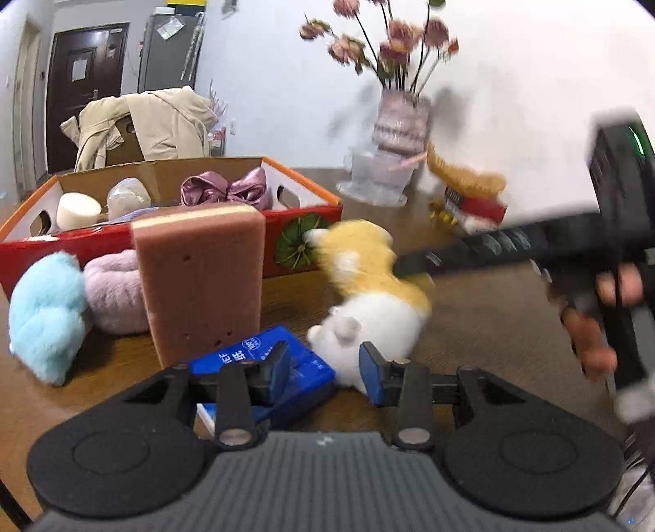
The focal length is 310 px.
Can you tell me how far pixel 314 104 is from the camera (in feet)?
3.47

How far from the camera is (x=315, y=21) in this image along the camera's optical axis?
600 millimetres

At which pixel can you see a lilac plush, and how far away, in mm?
(114,295), 160 mm

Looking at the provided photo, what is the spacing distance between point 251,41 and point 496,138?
1.55 metres

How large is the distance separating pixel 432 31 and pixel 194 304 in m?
0.67

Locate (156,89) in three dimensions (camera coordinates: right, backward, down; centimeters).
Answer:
(-158.6, -213.9, -170.3)

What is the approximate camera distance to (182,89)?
88.5 centimetres

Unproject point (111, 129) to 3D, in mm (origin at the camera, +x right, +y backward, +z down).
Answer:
(-739, -768, -491)

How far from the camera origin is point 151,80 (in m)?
2.06

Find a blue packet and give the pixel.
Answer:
(306, 372)

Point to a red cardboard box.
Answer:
(286, 242)

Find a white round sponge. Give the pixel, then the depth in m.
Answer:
(77,209), 0.266 m

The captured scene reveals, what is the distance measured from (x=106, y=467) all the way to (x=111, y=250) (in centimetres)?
19.6

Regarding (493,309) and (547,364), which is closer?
(547,364)

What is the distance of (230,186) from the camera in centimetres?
39.1

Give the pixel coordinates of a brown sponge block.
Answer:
[200, 282]

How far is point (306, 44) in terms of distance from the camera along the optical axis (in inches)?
39.60

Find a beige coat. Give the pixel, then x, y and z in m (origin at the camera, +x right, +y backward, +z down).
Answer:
(143,126), at (-0.642, -0.836, -0.509)

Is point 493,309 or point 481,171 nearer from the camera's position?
point 493,309

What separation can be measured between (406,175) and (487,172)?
0.22 metres

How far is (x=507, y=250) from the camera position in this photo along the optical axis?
13.4 cm

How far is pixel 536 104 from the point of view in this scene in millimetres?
464
